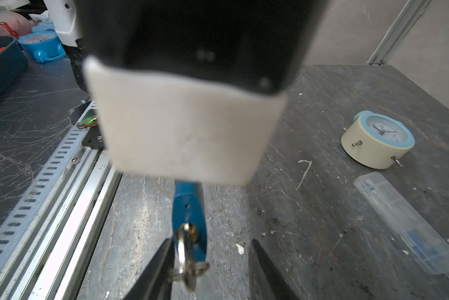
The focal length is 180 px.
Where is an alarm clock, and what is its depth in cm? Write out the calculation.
Pixel: (376, 141)
Edges: (363, 164), (391, 118)
Apparent size = √((391 − 363)² + (164 − 118)²) = 54 px
Physical size ≈ 9.2 cm
Depth = focal length × physical size / apparent size = 180 × 9.2 / 54 = 30.7 cm
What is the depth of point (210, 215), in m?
0.260
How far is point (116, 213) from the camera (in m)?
0.261
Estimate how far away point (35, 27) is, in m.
0.599
